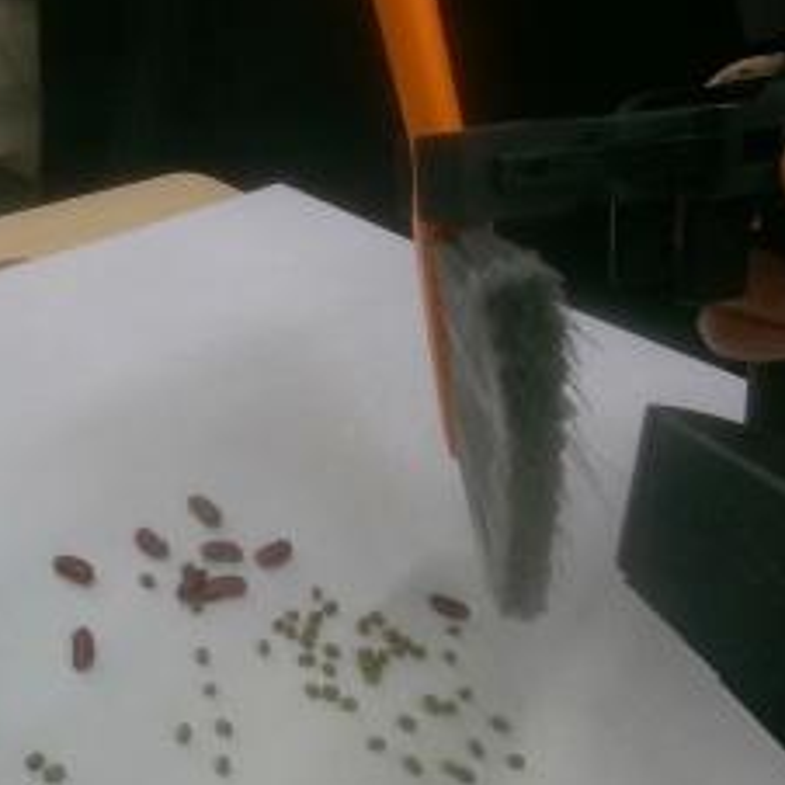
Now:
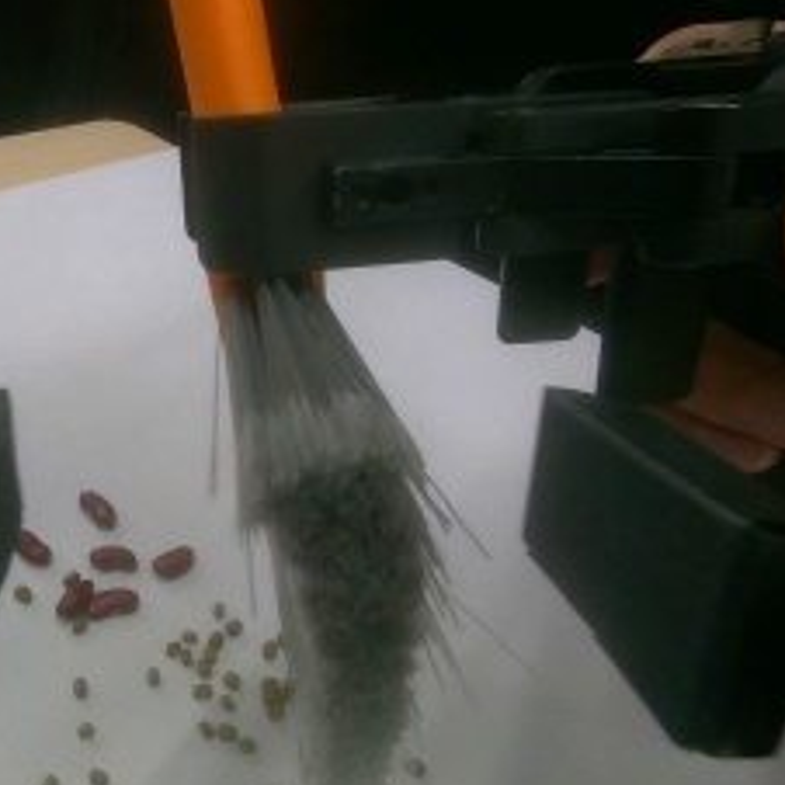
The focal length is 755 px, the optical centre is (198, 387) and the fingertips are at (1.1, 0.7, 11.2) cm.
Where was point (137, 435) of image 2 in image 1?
[234, 448]
